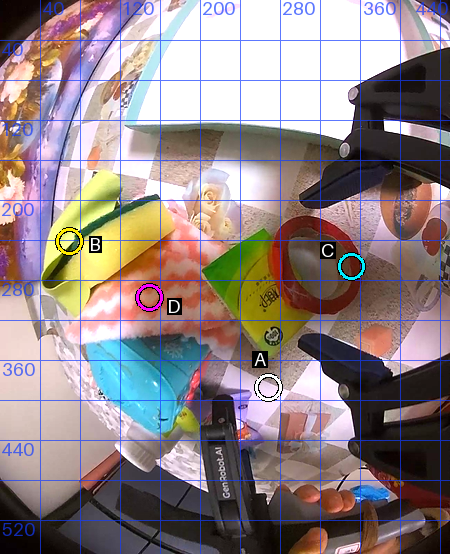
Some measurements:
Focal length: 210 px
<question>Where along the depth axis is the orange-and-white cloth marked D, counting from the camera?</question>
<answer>0.118 m</answer>
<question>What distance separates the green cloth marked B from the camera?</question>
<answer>0.104 m</answer>
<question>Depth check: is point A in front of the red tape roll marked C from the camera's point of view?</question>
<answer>no</answer>
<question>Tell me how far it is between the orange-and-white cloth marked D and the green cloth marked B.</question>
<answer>0.069 m</answer>
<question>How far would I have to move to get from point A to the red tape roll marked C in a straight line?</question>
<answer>0.130 m</answer>
